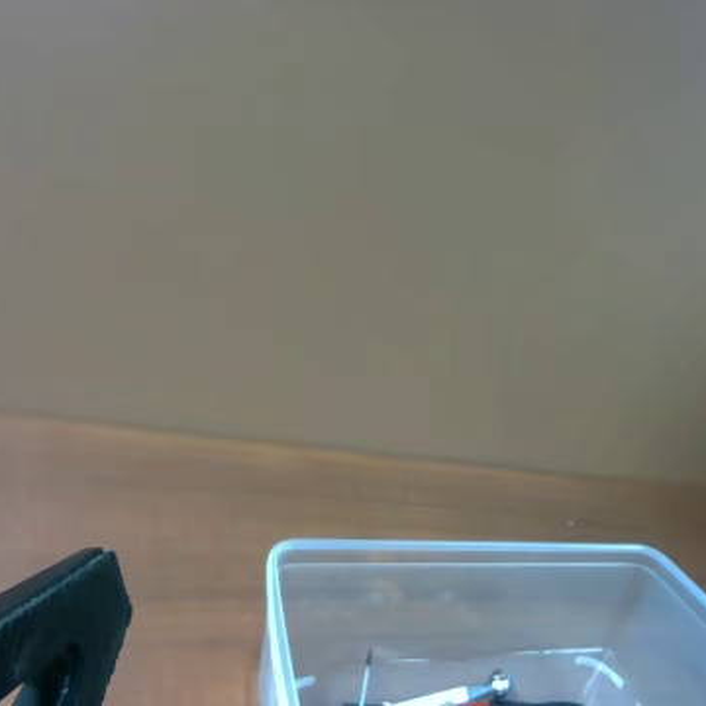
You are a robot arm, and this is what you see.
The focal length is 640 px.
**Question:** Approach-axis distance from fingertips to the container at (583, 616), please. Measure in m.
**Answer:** Roughly 0.283 m

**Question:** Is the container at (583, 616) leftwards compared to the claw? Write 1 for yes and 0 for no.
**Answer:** 0

